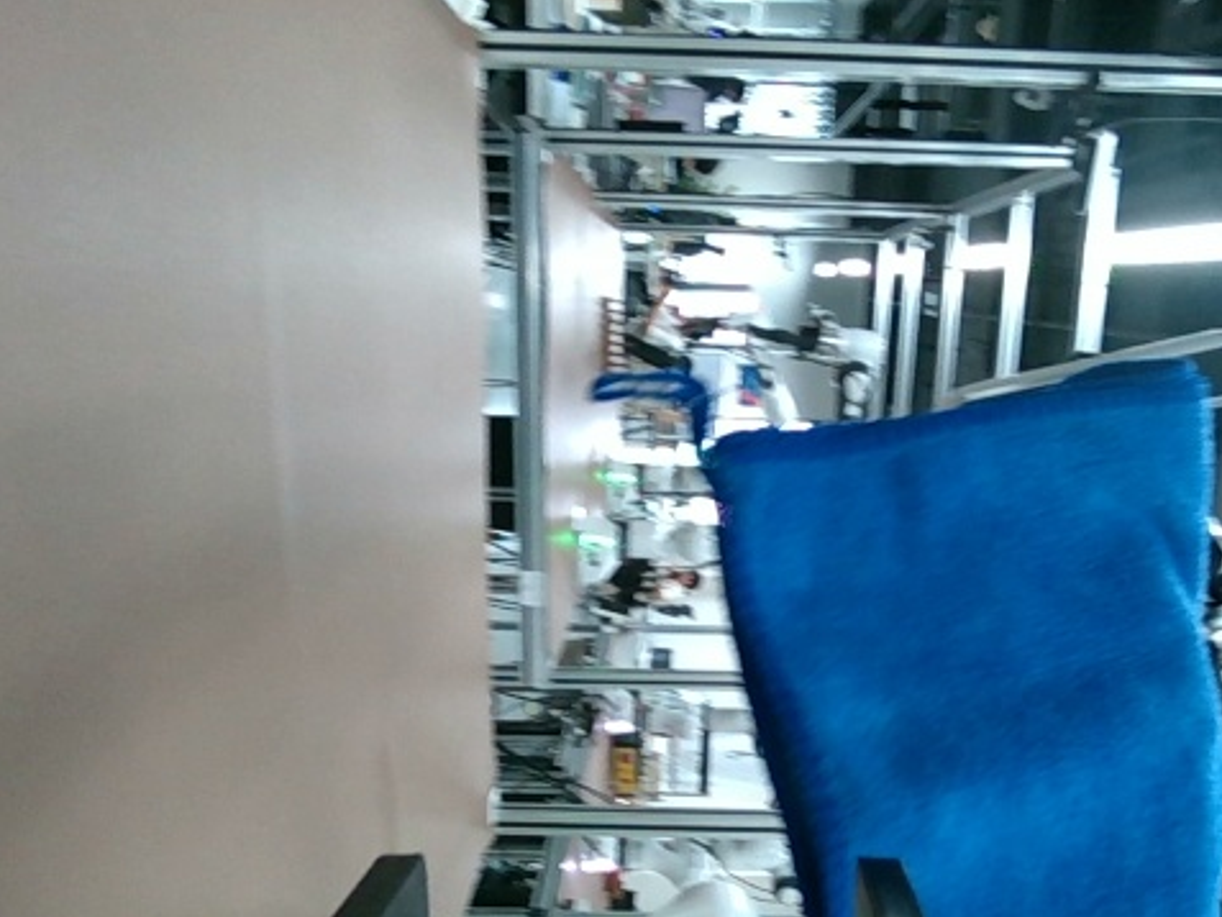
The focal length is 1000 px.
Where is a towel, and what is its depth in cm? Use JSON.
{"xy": [969, 587], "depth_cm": 22.4}
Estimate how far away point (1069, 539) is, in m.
0.23
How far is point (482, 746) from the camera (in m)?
1.53
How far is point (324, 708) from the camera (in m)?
0.84
